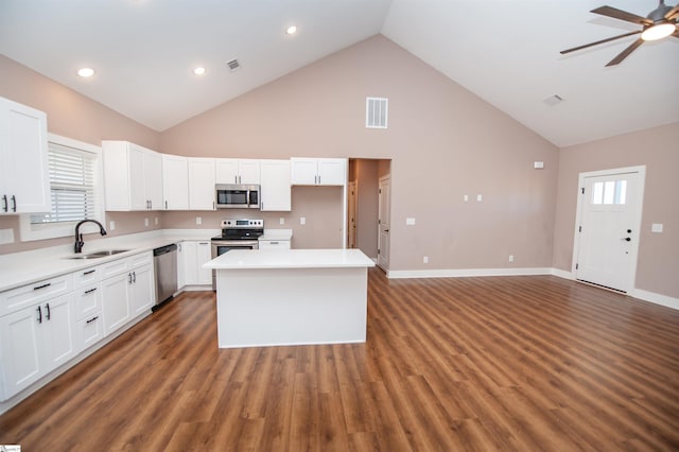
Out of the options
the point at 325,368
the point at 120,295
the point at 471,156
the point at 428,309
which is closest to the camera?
the point at 325,368

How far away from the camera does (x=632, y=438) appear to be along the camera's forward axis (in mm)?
1745

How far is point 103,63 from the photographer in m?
3.01

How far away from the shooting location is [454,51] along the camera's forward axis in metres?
4.73

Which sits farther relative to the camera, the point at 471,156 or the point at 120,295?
the point at 471,156

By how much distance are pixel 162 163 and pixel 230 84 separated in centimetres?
179

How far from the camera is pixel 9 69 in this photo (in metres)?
2.44

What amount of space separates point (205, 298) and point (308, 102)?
4.05 metres

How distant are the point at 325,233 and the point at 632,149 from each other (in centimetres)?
559

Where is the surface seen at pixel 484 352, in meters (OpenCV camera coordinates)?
(1.51, 1.32, 2.77)

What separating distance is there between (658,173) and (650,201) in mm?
438

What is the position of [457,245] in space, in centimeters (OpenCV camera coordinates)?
(256, 42, 574)

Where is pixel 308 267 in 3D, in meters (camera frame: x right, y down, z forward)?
(-0.33, 0.44, 2.77)

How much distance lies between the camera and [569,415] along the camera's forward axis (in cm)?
195

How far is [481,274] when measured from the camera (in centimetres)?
581

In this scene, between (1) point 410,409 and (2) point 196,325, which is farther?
(2) point 196,325

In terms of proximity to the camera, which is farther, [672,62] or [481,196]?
[481,196]

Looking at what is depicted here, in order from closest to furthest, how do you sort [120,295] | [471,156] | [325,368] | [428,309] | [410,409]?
[410,409] < [325,368] < [120,295] < [428,309] < [471,156]

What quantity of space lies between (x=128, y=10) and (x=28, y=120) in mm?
1366

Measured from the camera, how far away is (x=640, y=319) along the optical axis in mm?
3553

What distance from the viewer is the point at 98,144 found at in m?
3.53

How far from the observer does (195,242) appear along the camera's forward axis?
15.0 feet

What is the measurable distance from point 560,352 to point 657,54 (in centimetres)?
375
